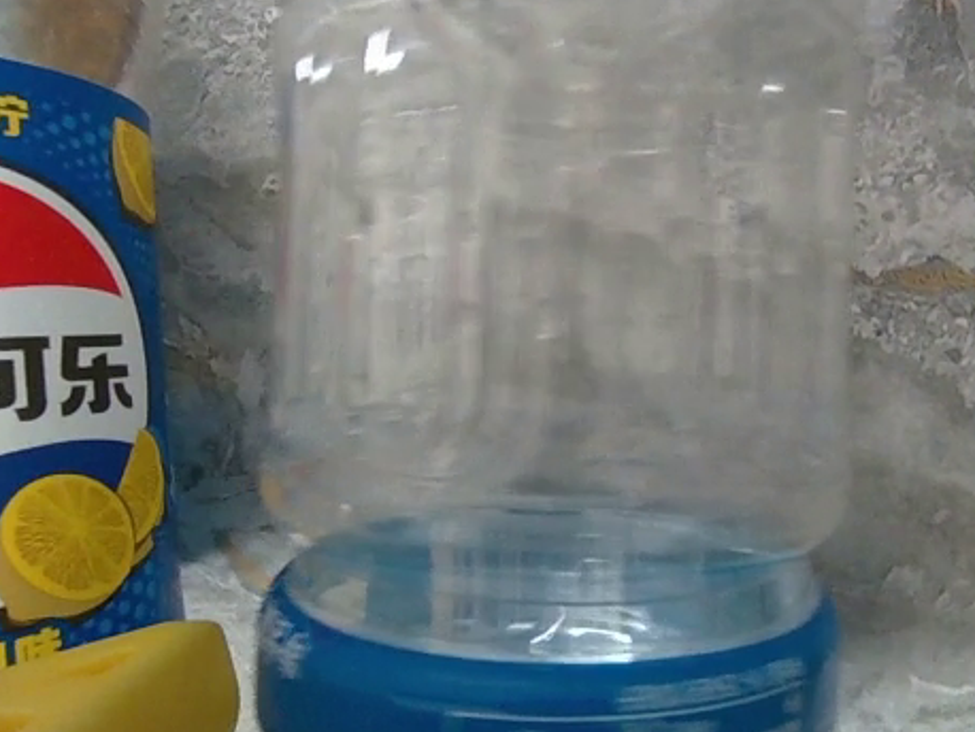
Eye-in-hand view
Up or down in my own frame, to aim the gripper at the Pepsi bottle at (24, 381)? up
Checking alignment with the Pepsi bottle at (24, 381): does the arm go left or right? left
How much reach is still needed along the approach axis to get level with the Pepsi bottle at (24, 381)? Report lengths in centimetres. 1.8 cm
